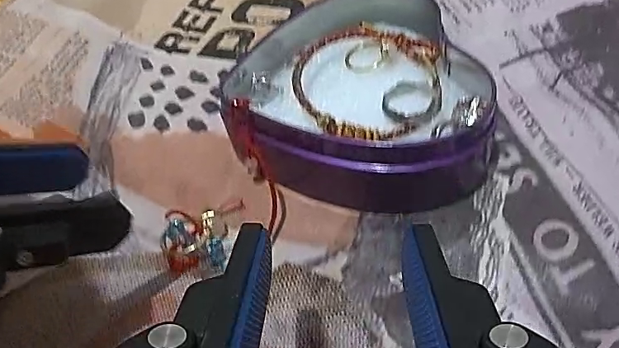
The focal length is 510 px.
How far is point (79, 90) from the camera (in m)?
0.229
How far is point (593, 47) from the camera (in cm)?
22.3
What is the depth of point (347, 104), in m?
0.187
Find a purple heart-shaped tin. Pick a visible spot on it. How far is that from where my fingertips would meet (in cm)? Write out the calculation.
Where the fingertips would meet: pixel (333, 257), depth ≈ 12.9 cm
Purple heart-shaped tin: pixel (388, 178), depth ≈ 16.5 cm
Ahead = object depth - fingertip depth = 16.5 - 12.9 = 3.6 cm
Right of the fingertips ≈ 1.8 cm
Down from the fingertips ≈ -1.6 cm
Distance = √(ahead² + right² + down²) = √(3.6² + 1.8² + (-1.6)²) = 4.3 cm
